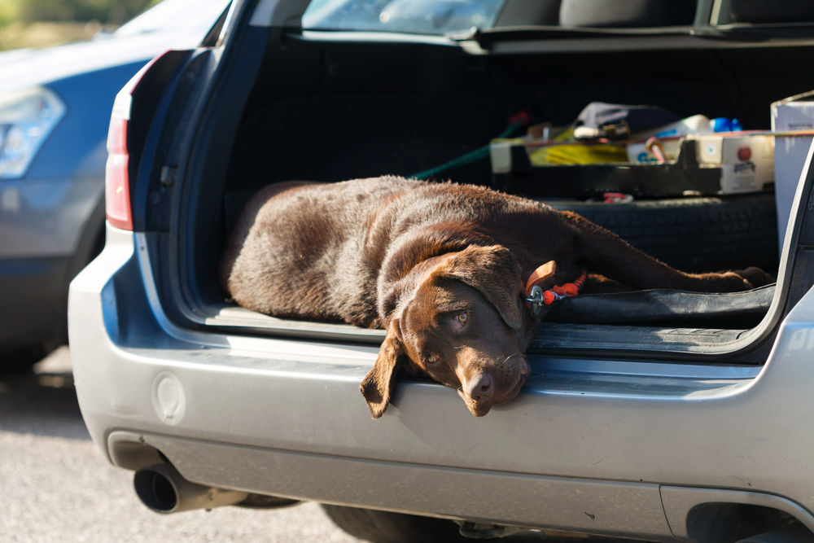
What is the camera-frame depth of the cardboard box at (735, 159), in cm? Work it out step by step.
Opposite edges: (686, 138), (774, 138)
Real size across the line of sight ≈ 31.6 cm
Apparent size = 774 − 686 = 88 px
Focal length ≈ 930 px
Depth = focal length × real size ÷ apparent size = 930 × 31.6 ÷ 88 = 334.0 cm
